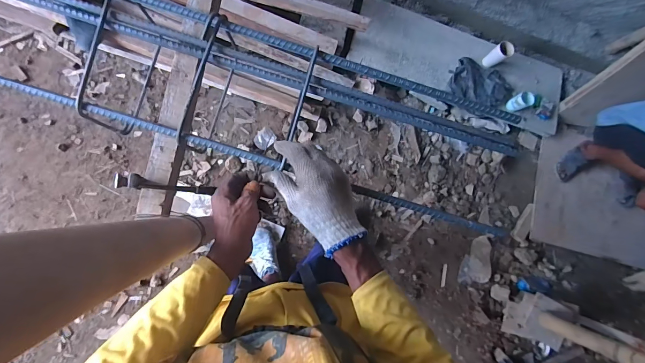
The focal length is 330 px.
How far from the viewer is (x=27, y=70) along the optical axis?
1.494 m

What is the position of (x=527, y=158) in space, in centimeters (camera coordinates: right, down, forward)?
(110.9, -12.6, 179.9)

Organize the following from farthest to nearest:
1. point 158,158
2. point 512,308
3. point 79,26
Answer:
point 512,308 > point 79,26 > point 158,158

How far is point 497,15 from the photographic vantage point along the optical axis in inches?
69.79

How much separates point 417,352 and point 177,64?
526mm

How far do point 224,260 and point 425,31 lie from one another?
5.553 ft

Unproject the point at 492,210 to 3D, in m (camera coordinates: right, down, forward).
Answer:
(0.941, 0.162, 1.839)

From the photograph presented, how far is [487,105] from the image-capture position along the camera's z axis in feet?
5.631

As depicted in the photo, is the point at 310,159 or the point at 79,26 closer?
the point at 310,159

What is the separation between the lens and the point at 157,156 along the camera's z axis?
1.664 feet

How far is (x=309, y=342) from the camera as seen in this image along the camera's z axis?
34.6 centimetres

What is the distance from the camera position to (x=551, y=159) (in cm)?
182.1

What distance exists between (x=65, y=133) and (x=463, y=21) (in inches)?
81.79

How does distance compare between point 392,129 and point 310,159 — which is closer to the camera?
point 310,159

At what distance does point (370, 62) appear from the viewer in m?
1.585

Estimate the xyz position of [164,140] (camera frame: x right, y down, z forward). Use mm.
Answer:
(-242, -64, 509)

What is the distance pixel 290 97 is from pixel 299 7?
381 millimetres

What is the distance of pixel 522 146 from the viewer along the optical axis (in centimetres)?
187.7

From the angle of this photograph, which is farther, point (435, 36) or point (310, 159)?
point (435, 36)

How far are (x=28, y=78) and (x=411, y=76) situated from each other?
1765 millimetres

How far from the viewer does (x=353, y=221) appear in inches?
18.09

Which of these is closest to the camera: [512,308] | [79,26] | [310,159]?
[310,159]

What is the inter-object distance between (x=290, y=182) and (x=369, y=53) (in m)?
1.328
